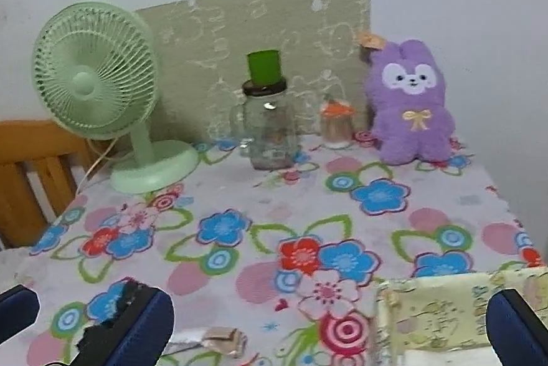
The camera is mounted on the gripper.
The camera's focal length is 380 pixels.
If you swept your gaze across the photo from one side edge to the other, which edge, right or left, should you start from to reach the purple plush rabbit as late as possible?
left
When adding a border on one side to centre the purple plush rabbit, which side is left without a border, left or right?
left
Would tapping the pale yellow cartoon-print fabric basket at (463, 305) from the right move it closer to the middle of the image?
yes
